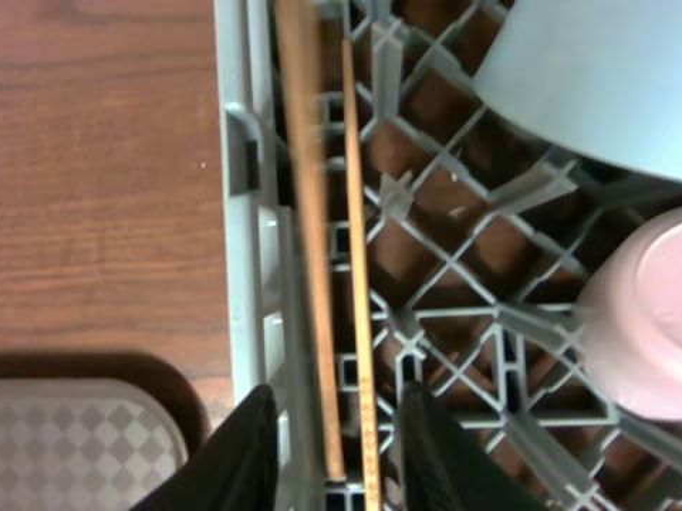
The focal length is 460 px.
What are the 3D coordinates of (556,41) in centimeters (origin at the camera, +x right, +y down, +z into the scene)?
(6.7, -6.6, 14.3)

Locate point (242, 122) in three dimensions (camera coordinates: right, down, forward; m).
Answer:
(-0.035, -0.047, 0.163)

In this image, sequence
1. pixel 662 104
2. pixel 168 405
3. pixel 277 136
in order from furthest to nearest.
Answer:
1. pixel 168 405
2. pixel 277 136
3. pixel 662 104

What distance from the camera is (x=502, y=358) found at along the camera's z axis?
22.6 cm

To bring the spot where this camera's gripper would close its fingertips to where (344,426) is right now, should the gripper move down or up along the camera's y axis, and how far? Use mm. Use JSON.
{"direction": "down", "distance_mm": 53}

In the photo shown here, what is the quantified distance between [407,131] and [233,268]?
127mm

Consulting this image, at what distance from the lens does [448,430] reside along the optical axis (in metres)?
0.072

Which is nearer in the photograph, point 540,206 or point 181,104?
point 540,206

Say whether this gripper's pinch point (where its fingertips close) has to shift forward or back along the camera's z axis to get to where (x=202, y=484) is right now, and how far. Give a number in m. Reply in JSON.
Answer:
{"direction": "back", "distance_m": 0.038}

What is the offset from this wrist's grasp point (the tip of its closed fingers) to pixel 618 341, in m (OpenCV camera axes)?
(0.091, -0.007, 0.054)

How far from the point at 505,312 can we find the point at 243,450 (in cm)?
17.5

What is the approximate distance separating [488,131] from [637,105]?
0.116 meters

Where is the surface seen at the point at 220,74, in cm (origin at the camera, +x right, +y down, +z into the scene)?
(-4.1, -6.2, 15.6)

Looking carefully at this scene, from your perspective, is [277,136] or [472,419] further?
[472,419]

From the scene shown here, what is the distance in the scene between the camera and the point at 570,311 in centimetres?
22.0

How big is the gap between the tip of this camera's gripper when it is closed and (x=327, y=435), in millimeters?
137

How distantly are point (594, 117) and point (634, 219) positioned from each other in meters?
0.112

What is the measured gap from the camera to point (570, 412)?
0.749 feet

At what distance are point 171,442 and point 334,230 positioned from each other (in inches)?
5.95

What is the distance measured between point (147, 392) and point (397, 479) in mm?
146

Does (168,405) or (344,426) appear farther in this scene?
(168,405)

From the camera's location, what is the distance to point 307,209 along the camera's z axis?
212 mm

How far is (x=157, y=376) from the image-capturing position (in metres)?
0.260

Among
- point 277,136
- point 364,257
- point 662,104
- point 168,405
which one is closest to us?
point 662,104

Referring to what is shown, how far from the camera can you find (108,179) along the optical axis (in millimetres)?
264

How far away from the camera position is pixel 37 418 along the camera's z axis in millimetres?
263

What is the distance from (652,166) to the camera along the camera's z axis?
130mm
